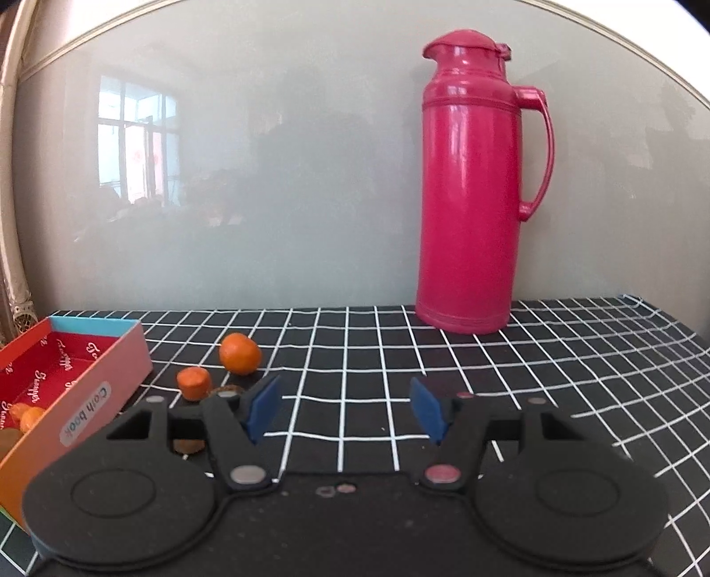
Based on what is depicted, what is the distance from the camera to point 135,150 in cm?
40.8

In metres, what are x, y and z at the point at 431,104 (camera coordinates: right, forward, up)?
(0.099, 0.327, 0.229)

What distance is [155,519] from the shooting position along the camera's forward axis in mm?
39

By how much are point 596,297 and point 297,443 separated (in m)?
0.584

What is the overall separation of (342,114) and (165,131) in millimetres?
271

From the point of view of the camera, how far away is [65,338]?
295 millimetres

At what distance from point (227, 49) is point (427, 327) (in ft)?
1.611

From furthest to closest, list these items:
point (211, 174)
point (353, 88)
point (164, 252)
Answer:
point (164, 252) → point (211, 174) → point (353, 88)

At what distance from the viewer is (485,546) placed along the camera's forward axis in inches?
1.48

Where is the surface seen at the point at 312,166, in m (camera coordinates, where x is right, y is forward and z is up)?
(-0.048, 0.429, 0.187)

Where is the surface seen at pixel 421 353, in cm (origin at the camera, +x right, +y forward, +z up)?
(8.0, 34.4, -5.5)

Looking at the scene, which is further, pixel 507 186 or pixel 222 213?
pixel 222 213

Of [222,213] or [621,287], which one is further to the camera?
[621,287]

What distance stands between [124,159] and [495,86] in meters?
0.543

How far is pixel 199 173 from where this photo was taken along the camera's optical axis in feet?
1.405

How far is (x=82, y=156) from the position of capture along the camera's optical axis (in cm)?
40.1

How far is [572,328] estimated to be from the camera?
0.378 m

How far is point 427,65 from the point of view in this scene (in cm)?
37.4

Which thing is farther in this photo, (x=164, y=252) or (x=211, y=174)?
(x=164, y=252)

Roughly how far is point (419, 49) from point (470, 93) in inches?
6.12

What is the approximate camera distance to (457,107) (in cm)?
30.6

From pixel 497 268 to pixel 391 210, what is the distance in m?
0.172

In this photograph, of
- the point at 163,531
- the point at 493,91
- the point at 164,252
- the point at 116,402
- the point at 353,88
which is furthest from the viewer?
the point at 164,252
